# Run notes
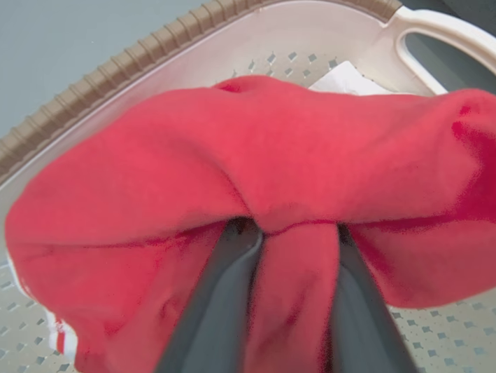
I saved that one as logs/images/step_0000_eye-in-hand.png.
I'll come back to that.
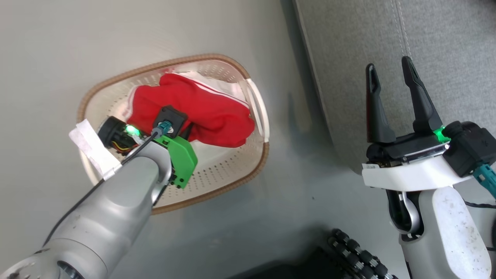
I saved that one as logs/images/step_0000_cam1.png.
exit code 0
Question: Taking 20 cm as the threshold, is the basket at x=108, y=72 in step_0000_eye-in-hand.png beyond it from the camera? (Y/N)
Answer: N

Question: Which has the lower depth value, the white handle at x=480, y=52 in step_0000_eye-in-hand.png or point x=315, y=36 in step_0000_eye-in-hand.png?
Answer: the white handle at x=480, y=52 in step_0000_eye-in-hand.png

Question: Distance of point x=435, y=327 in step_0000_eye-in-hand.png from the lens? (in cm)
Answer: roughly 22.1 cm

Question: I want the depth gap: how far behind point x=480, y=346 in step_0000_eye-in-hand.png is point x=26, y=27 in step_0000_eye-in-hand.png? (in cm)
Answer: roughly 11.5 cm

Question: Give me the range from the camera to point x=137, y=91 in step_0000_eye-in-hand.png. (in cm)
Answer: roughly 14.0 cm

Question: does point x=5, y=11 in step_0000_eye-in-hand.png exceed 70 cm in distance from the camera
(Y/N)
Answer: N

